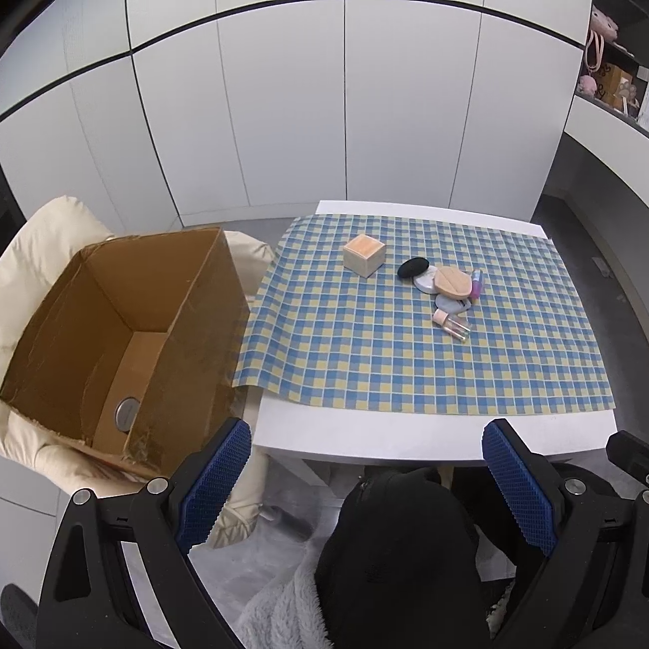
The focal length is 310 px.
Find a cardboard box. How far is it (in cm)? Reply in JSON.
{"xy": [147, 318], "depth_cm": 47.0}
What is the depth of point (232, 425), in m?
0.101
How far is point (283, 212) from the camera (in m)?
1.407
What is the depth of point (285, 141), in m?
1.080
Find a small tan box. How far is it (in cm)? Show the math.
Position in the image: (363, 253)
Endpoints: (346, 245), (381, 264)
Size in the image = √((381 - 346)² + (264 - 245)²) = 40 px
True size ≈ 6.9 cm
Depth = focal length · true size / size in the image = 310 · 6.9 / 40 = 53.5 cm
